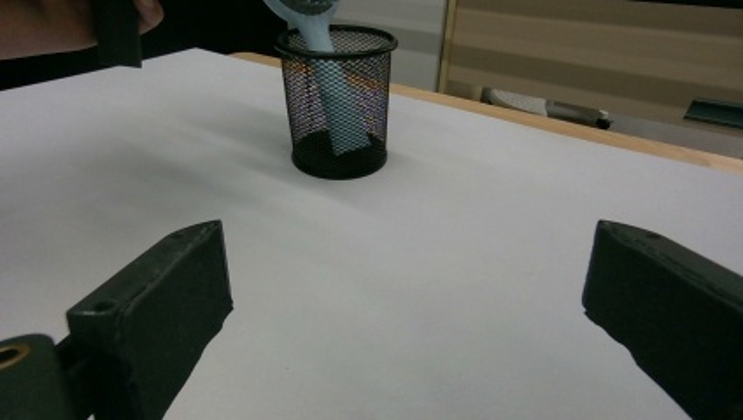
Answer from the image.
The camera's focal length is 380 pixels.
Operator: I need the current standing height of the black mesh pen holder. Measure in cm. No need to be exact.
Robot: around 10 cm
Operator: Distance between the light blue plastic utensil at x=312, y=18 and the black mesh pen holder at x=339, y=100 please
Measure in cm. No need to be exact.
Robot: around 7 cm
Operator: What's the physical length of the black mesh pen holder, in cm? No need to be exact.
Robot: around 12 cm
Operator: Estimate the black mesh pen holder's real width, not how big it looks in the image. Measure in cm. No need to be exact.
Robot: around 7 cm
